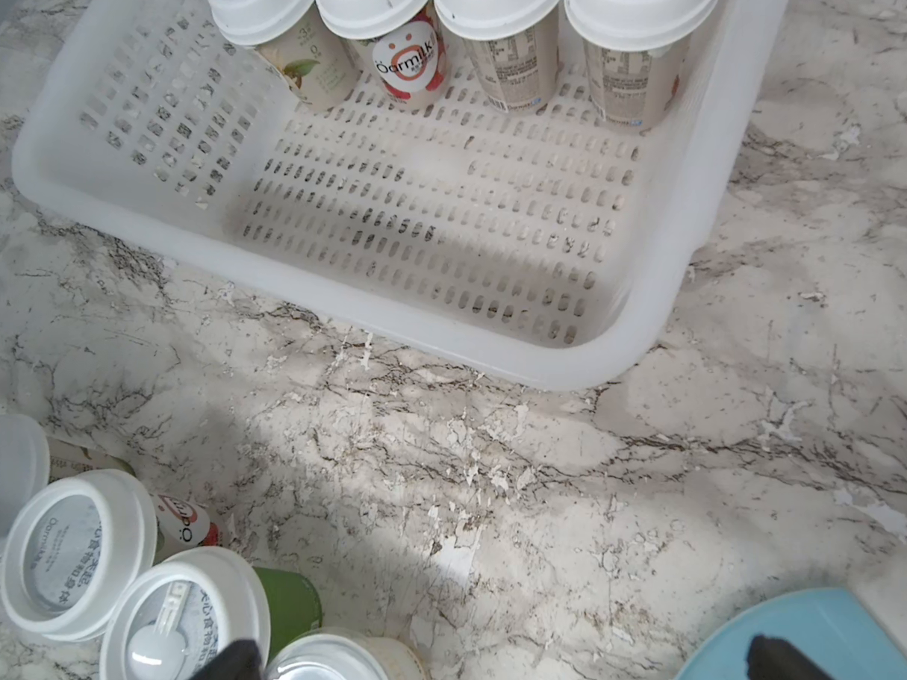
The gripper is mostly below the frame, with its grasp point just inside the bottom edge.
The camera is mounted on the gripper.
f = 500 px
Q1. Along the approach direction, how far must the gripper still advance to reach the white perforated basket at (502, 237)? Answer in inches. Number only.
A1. 9.7

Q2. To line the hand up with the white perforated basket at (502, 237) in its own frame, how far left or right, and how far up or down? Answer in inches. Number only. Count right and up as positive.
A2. [0.1, 1.1]

